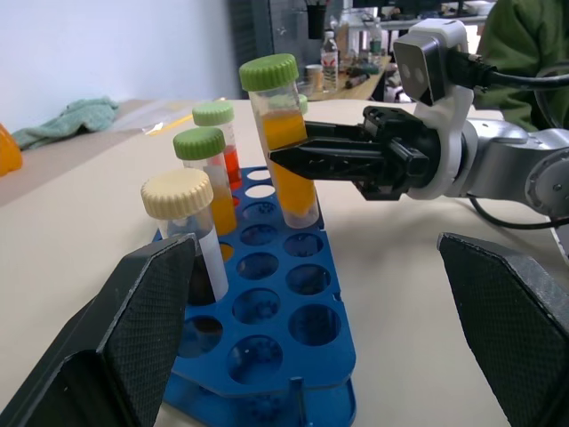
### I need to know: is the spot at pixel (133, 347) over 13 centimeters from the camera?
no

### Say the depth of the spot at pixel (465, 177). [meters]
It's 0.261 meters away.

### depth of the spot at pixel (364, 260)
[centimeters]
Its depth is about 29.0 centimeters.

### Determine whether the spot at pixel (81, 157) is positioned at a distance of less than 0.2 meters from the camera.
no

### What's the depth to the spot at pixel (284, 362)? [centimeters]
Roughly 16.6 centimeters.

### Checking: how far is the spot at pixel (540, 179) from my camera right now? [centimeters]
The depth is 24.7 centimeters.

